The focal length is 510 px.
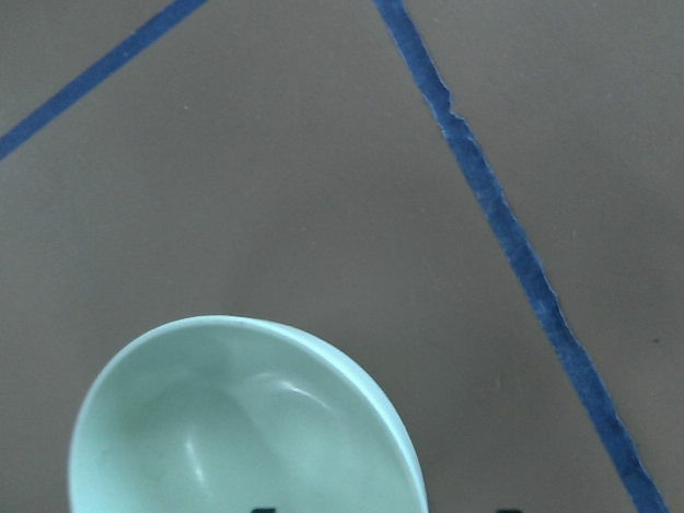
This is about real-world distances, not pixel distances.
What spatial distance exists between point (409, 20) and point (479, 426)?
0.528 ft

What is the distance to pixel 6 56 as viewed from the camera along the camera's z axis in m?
0.257

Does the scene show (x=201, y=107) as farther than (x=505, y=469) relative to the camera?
Yes

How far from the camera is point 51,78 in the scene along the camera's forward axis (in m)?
0.250

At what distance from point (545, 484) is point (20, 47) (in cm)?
31.3

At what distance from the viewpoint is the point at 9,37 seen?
0.840 ft

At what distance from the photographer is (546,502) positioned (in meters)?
0.191

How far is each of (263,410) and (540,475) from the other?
112 mm

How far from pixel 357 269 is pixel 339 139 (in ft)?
0.177

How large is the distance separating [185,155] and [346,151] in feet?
0.250

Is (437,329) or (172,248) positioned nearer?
(437,329)

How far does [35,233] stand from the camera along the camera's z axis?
0.257 metres

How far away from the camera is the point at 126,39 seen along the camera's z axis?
23.6 centimetres

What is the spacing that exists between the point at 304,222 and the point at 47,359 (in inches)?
6.19

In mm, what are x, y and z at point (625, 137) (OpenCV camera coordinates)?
(100, -42, 178)

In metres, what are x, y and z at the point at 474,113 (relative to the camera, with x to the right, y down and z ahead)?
(0.050, -0.054, 0.192)

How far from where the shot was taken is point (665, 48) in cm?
17.3

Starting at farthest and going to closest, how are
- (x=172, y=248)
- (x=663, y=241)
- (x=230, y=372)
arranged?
(x=172, y=248) > (x=230, y=372) > (x=663, y=241)

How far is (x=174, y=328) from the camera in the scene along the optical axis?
16.9cm

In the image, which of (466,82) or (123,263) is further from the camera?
(123,263)

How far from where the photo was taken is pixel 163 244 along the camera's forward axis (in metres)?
0.235

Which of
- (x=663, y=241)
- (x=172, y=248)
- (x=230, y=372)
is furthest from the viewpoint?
(x=172, y=248)

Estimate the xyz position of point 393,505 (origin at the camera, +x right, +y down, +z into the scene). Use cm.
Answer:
(2.0, 9.7, 19.6)
